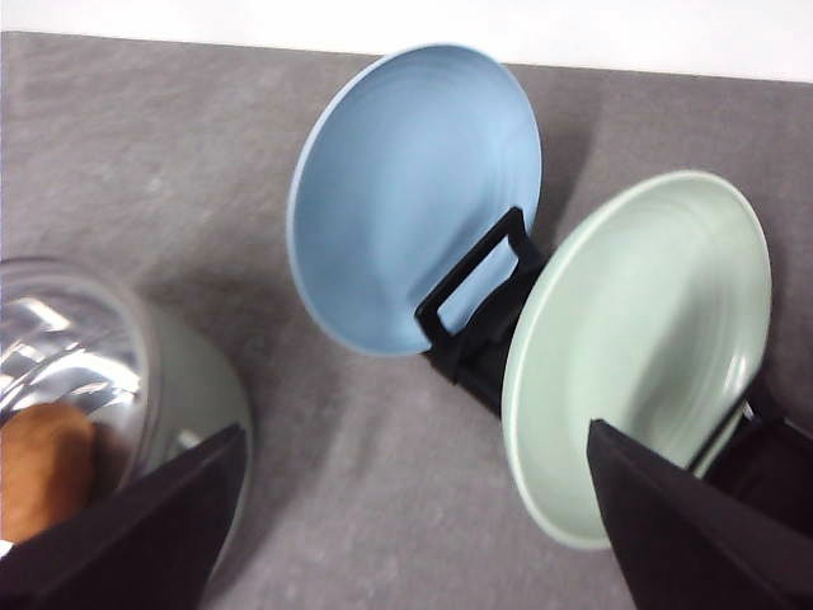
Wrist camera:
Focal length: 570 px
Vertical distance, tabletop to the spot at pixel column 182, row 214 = 0.0 centimetres
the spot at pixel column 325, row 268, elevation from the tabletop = 12.0 centimetres
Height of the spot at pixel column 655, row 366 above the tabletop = 6.2 centimetres
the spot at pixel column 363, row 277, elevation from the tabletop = 8.7 centimetres
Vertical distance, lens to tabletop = 40.3 centimetres
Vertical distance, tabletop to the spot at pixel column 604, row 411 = 7.1 centimetres
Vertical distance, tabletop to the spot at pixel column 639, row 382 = 6.2 centimetres
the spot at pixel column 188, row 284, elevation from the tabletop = 0.0 centimetres
